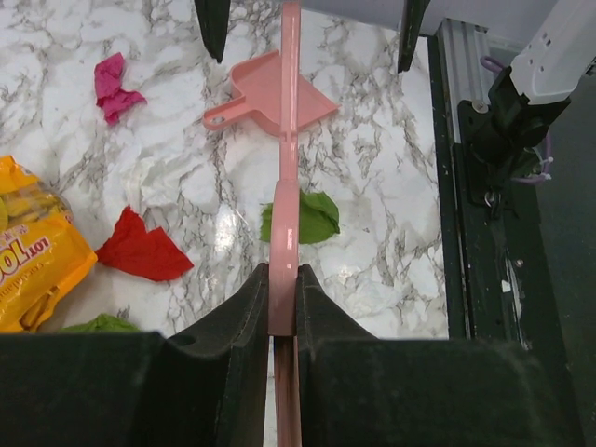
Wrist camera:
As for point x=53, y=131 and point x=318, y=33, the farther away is point x=318, y=33.
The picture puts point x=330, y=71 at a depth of 59.4 centimetres.
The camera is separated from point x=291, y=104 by 16.3 centimetres.
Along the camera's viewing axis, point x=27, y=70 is 49.5 centimetres out.
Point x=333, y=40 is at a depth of 62.5 centimetres.
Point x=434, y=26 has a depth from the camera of 70.7 centimetres.
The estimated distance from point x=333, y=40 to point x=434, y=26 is 23.2 centimetres.
